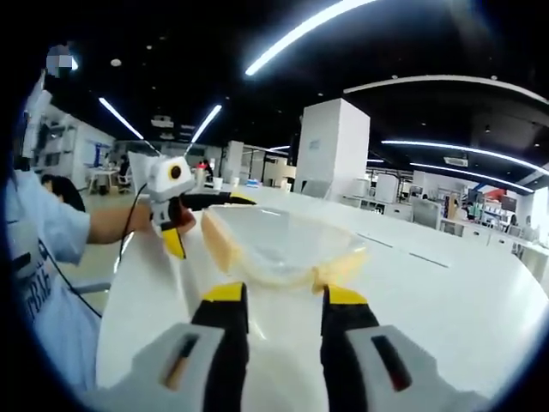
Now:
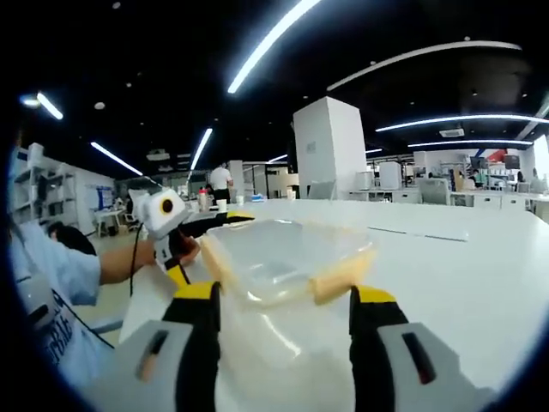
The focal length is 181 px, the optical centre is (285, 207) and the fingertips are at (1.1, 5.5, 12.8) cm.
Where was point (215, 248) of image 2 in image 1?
[221, 225]
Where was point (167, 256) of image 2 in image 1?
[165, 219]
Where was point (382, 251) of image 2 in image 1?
[371, 258]
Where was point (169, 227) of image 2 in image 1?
[172, 193]
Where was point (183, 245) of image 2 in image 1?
[180, 215]
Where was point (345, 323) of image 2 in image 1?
[321, 321]
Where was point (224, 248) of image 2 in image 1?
[228, 226]
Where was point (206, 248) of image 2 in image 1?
[210, 223]
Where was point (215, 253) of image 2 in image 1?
[222, 230]
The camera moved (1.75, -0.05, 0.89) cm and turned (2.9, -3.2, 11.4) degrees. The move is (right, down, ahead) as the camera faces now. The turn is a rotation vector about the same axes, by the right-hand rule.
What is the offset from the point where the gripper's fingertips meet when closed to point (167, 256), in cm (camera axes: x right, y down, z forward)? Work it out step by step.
Same point in image 1: (165, 219)
Lens distortion: too large to triangulate
Estimated depth ≈ 19.7 cm
Right of the camera ≈ -15.7 cm
Down from the camera ≈ 6.5 cm
From the fingertips = (right, down, depth) - fingertips = (-15.7, 6.5, 19.7) - (1.1, 5.5, 12.8) = (-16.8, 1.0, 6.9) cm
Would closing now pinch that exact spot? no
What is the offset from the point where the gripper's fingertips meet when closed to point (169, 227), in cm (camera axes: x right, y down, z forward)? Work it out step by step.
Same point in image 1: (172, 193)
Lens distortion: too large to triangulate
Estimated depth ≈ 20.5 cm
Right of the camera ≈ -15.5 cm
Down from the camera ≈ 2.6 cm
From the fingertips = (right, down, depth) - fingertips = (-15.5, 2.6, 20.5) - (1.1, 5.5, 12.8) = (-16.6, -2.9, 7.7) cm
Would closing now pinch that exact spot? no
